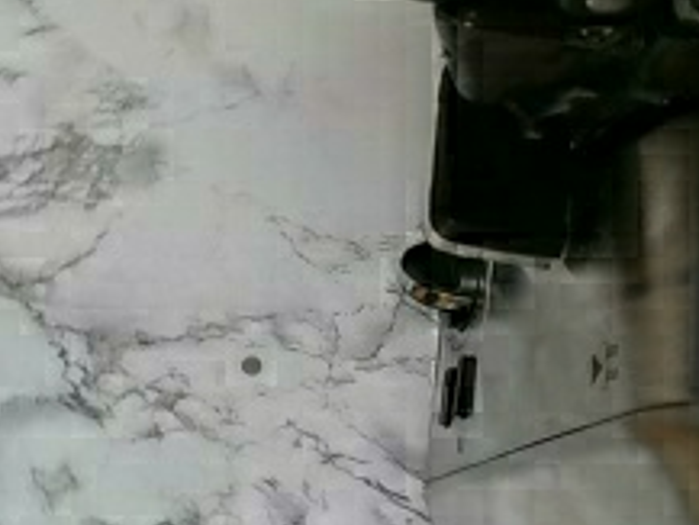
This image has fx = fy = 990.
Operator: distance camera point [455, 333]
Robot: 26.6 cm.
Operator: Next, the distance between point [455, 333] and point [120, 124].
Robot: 13.0 cm.
Operator: Roughly how far is point [268, 481] from point [207, 140] in the actual scene?
Robot: 11.0 cm.
